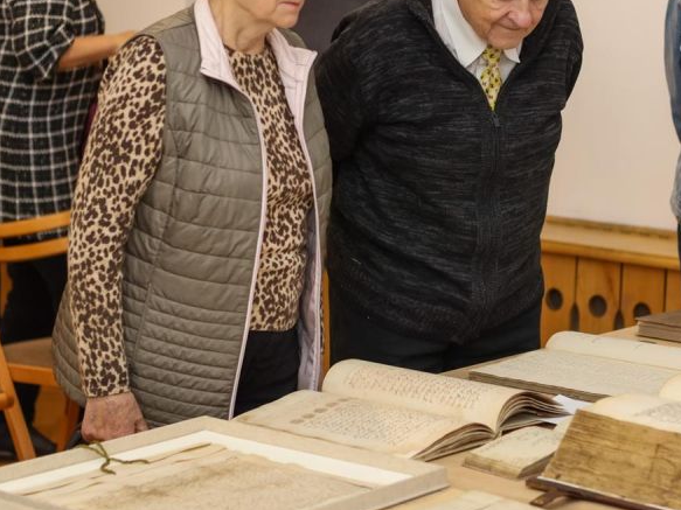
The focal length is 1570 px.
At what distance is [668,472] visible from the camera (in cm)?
210

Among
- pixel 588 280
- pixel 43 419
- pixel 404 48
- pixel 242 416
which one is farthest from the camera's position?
pixel 43 419

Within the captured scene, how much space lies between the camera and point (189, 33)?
8.75ft

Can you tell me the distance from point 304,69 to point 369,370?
0.58 metres

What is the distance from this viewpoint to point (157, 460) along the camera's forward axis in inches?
87.0

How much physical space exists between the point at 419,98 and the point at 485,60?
16cm

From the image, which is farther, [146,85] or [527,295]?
[527,295]

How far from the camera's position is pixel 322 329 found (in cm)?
289

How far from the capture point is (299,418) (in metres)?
2.43

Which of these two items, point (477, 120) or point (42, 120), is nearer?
point (477, 120)

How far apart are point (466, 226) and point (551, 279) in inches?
75.3

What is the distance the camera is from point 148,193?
8.69 feet

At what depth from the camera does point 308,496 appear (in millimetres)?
2042

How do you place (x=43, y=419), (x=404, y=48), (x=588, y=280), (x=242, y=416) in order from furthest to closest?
1. (x=43, y=419)
2. (x=588, y=280)
3. (x=404, y=48)
4. (x=242, y=416)

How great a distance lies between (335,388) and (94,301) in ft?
1.41

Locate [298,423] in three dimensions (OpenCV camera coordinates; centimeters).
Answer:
(-6, 26, 241)

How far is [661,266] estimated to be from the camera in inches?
180

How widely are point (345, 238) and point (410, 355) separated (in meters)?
0.27

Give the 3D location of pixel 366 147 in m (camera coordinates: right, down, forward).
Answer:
(0.05, -0.21, 3.11)

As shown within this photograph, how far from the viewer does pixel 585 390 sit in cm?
263

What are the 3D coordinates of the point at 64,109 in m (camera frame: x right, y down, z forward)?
(-0.86, -0.46, 4.96)

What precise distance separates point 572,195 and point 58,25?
66.9 inches
